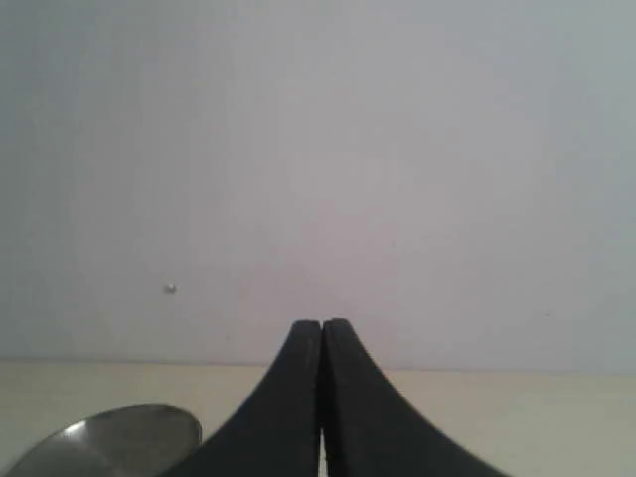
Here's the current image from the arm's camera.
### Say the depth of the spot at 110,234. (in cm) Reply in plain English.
The spot at 110,234 lies at roughly 76.4 centimeters from the camera.

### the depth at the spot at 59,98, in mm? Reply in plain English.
Along the camera's viewing axis, the spot at 59,98 is 733 millimeters out.

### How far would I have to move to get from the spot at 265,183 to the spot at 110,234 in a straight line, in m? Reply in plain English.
Between the spot at 265,183 and the spot at 110,234, the distance is 0.267 meters.

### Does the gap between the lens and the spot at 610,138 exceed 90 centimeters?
nope

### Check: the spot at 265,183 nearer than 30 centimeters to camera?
nope

